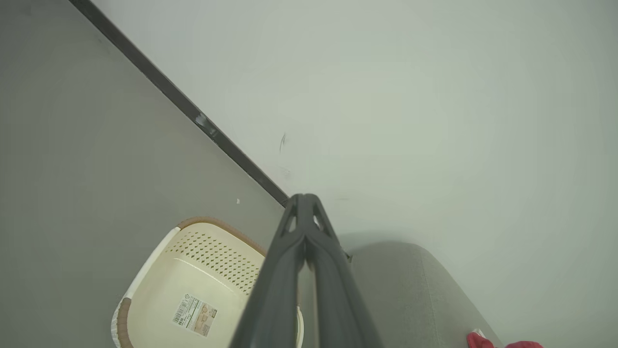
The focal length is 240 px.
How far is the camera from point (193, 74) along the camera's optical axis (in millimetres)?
599

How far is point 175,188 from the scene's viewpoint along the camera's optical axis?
541 millimetres

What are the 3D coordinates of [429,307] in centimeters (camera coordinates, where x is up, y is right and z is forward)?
(-31.7, 27.5, 52.3)

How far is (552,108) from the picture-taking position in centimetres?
45.6

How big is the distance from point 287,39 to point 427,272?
65.4 centimetres

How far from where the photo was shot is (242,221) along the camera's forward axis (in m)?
0.639

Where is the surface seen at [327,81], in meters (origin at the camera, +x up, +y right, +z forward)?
(0.195, 0.042, 0.538)

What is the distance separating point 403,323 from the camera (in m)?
0.515

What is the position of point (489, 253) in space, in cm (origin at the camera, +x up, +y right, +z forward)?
(-26.8, 55.9, 70.8)

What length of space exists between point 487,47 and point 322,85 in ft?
1.083

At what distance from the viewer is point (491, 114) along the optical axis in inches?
19.50

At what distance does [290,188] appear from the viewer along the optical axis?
0.746m

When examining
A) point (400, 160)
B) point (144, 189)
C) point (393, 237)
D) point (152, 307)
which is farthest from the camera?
point (393, 237)

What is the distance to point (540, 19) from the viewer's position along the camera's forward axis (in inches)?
15.13

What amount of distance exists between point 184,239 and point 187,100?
39.6 cm

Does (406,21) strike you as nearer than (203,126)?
Yes

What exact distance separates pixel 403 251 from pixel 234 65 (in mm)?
668

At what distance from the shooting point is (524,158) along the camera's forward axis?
52.7 centimetres

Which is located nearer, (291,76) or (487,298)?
(291,76)

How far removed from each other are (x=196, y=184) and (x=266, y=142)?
0.700 ft

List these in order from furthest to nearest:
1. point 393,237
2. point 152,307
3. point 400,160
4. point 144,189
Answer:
point 393,237
point 400,160
point 144,189
point 152,307

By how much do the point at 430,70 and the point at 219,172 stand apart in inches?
22.51

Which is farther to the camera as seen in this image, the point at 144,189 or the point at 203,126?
the point at 203,126
